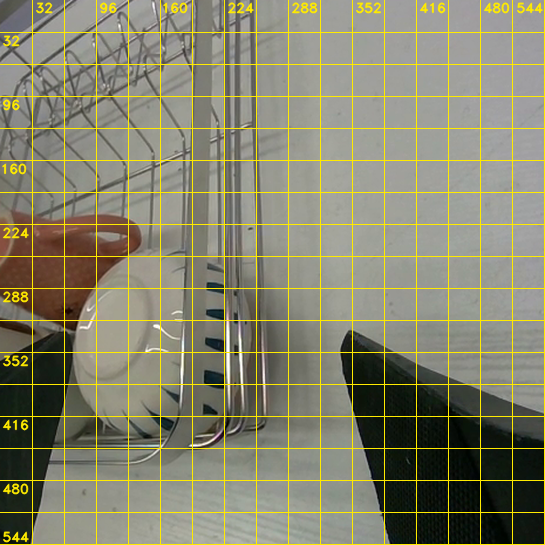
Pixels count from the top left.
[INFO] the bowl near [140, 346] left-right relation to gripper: Left.
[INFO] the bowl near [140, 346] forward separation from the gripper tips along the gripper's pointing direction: 3 centimetres.
